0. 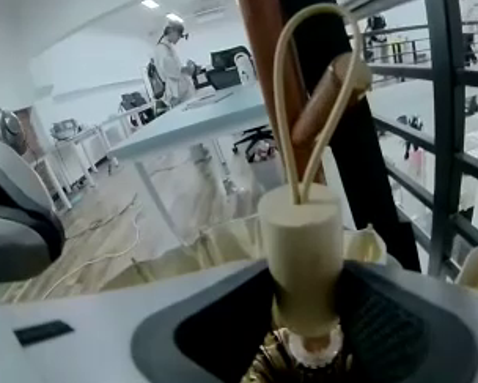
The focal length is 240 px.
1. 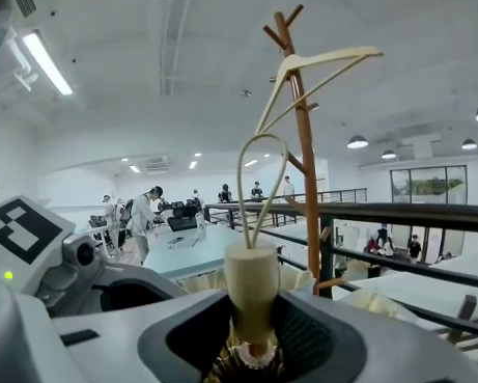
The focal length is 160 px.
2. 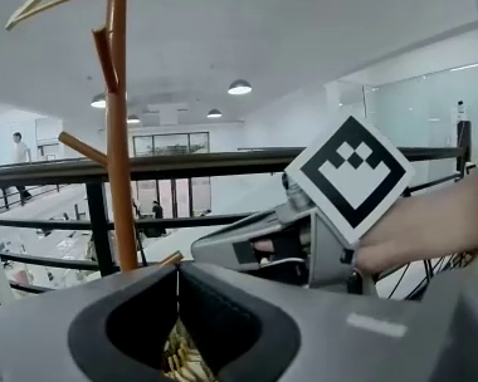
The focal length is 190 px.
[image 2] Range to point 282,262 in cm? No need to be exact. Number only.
15
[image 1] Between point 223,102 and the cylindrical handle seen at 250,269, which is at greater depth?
point 223,102
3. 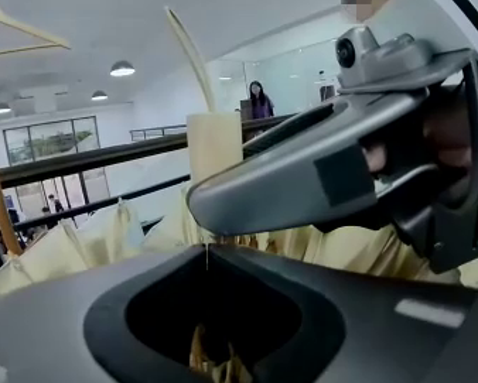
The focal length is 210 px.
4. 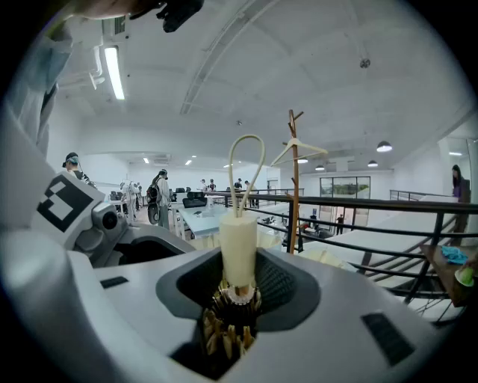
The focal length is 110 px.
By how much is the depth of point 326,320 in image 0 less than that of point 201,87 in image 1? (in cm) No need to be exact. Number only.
268
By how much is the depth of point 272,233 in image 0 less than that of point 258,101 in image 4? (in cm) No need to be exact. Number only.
240
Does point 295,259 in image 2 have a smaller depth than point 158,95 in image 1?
yep
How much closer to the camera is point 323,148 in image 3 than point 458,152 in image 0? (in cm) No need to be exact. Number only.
26
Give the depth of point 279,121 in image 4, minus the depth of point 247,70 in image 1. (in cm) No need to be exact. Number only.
77
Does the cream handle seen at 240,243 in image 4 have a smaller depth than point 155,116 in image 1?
yep
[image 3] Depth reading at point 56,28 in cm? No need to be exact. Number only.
211
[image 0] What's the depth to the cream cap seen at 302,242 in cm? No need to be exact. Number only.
8
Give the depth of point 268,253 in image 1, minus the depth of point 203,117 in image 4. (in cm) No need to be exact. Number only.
-279
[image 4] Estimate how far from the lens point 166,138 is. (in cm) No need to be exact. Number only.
267
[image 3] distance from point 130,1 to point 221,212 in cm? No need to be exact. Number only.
386
